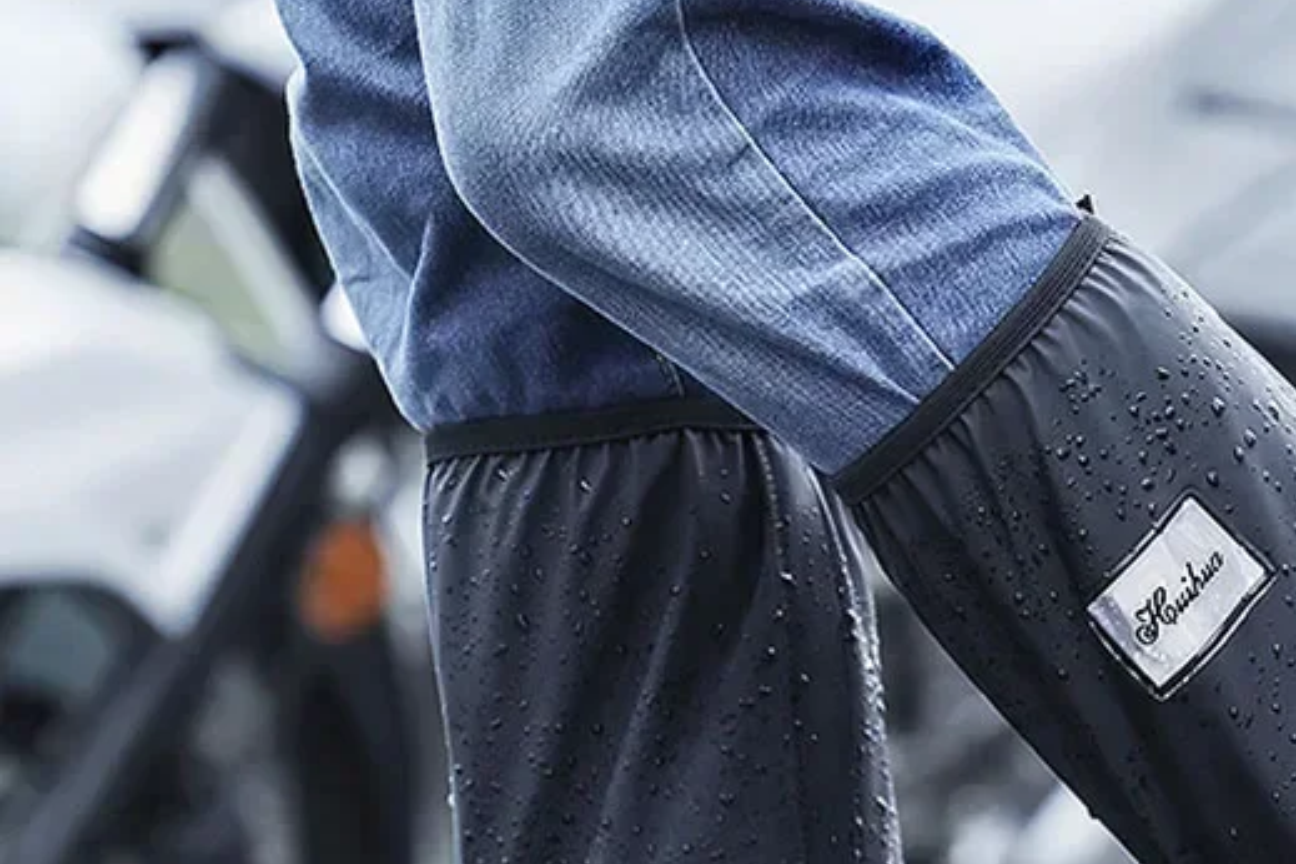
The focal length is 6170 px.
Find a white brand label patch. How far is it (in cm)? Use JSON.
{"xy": [1179, 598], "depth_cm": 197.9}
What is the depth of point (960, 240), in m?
1.968
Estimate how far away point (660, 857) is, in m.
2.132
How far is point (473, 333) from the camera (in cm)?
211.6
